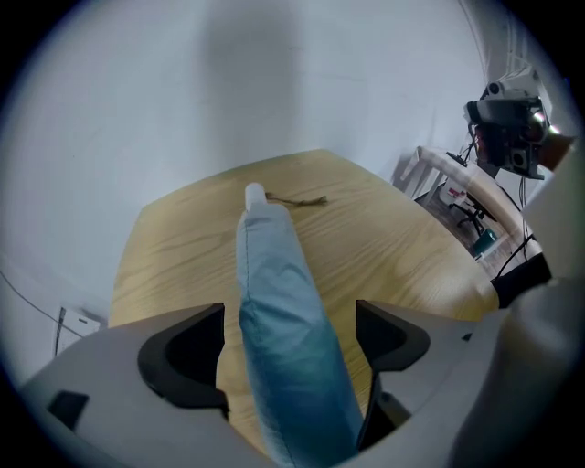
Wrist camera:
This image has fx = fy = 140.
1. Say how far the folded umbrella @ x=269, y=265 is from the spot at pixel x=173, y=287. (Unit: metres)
0.146m.
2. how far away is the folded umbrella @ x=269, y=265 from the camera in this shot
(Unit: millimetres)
117mm.
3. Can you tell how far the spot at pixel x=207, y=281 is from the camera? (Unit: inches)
5.9in.
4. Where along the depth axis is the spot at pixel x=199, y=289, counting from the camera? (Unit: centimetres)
14.3cm.
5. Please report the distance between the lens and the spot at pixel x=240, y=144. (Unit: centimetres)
32.1cm.
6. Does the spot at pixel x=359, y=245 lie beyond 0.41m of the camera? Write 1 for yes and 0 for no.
0
